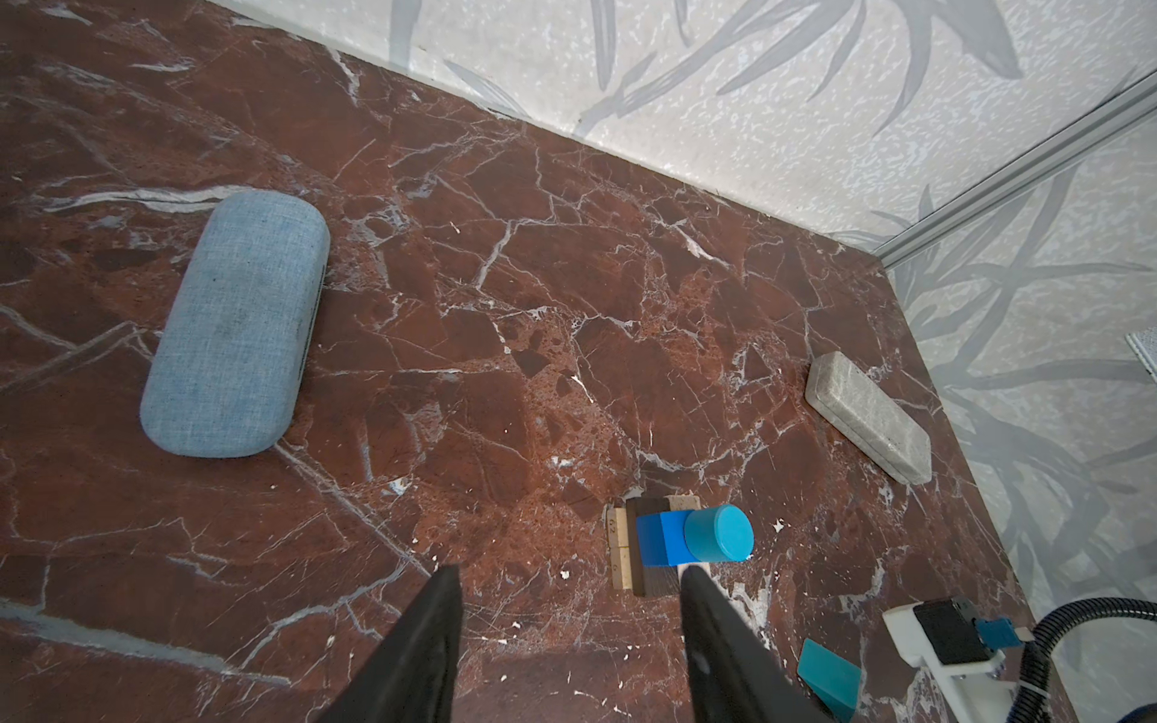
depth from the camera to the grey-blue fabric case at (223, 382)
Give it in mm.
208 mm
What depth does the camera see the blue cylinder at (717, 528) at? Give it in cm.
23.8 cm
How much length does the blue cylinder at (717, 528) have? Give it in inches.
1.6 in
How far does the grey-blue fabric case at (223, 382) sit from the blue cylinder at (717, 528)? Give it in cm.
27.8 cm
